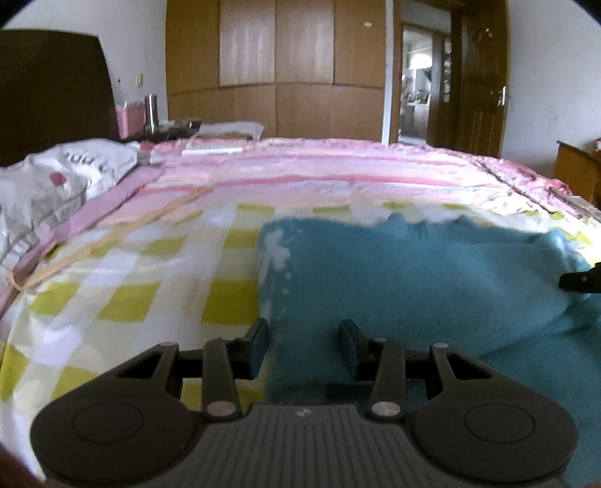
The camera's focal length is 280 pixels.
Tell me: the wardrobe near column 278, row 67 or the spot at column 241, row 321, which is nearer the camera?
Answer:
The nearer one is the spot at column 241, row 321.
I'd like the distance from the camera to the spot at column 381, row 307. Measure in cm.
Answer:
17 cm or so.
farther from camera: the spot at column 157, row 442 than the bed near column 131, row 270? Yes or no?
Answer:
No.
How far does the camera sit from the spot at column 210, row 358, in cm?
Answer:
8 cm or so.
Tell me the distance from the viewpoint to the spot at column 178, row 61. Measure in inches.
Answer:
The depth is 62 in.
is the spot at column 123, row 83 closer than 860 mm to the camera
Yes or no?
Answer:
No.
